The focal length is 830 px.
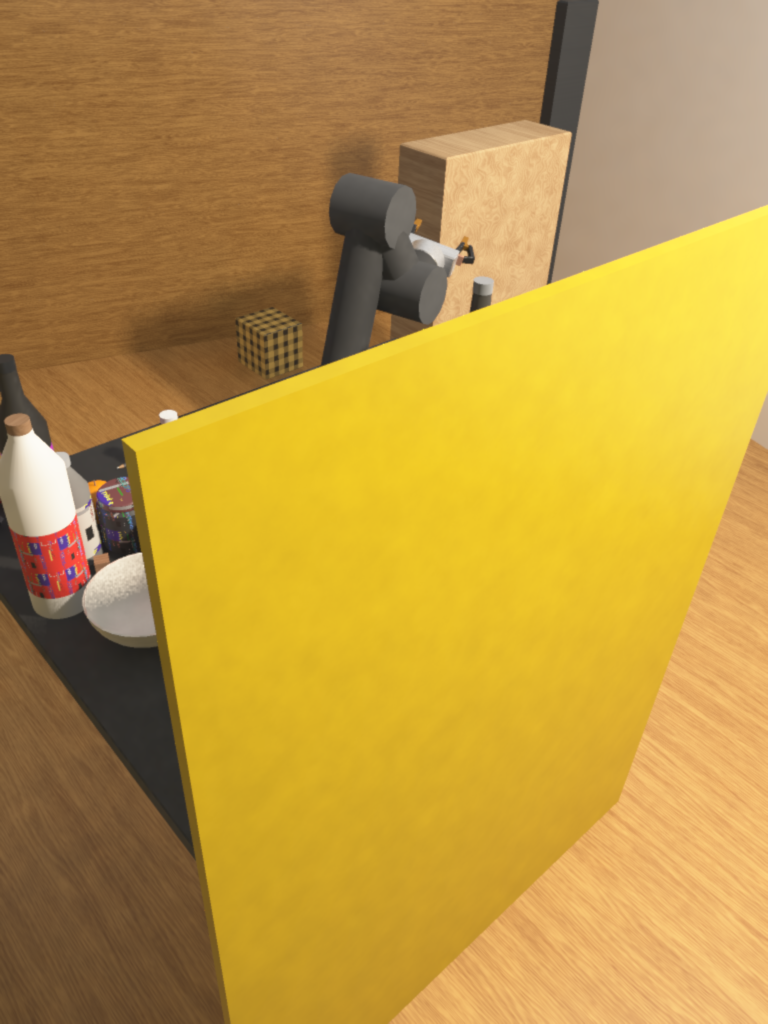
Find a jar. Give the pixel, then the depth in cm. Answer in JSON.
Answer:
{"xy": [118, 517], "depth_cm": 128.1}

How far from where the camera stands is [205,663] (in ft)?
2.390

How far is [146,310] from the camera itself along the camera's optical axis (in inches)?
147.45

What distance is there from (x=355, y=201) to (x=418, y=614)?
69.8cm

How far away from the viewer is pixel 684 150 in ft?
11.228

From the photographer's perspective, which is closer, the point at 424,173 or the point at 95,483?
the point at 95,483

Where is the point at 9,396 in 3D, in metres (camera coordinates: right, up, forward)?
(-0.553, 0.171, 1.231)

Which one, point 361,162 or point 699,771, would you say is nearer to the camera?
point 699,771

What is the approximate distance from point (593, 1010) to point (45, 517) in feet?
4.721

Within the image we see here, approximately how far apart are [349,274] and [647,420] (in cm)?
53.4

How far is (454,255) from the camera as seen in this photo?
146.9 cm

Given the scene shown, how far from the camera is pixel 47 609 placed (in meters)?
1.205

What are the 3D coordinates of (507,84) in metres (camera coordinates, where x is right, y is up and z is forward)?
(0.576, 1.993, 3.887)

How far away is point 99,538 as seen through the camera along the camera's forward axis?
131.8 cm

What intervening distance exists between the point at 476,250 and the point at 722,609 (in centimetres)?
137.7

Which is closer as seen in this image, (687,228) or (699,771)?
(699,771)

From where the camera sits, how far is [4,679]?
228.6cm

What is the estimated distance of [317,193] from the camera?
378.4cm
